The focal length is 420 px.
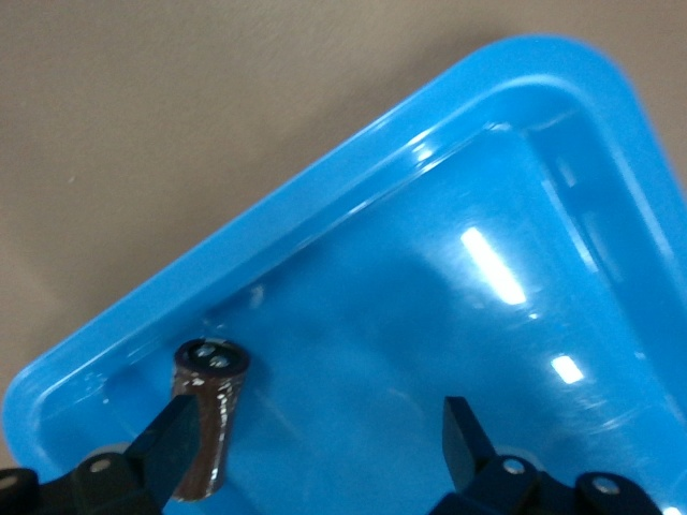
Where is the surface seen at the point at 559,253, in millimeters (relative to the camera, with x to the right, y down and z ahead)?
(84, -3, 164)

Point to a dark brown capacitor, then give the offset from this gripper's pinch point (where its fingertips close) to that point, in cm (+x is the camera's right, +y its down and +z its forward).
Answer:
(210, 412), offset (-4.3, -0.4, -0.3)

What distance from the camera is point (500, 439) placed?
0.614ft

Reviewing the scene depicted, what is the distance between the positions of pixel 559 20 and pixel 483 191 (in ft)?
0.210

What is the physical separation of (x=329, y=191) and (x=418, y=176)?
0.042m

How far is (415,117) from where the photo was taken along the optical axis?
0.413 feet

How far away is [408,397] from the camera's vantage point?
7.23 inches

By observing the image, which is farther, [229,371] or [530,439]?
[530,439]

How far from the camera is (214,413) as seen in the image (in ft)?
0.530

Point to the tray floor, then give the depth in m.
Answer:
(483, 225), 0.162 m

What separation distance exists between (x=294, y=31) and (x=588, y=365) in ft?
0.585

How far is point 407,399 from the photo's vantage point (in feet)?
0.603

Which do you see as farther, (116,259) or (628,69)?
(116,259)

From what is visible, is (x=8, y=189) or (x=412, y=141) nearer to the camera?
(x=412, y=141)

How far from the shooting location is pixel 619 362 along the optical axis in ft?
0.573

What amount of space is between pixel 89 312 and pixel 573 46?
20.9 centimetres

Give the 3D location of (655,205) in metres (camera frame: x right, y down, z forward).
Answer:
(0.097, -0.018, 0.130)

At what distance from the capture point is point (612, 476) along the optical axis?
98mm

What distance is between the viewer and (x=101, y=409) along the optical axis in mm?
185
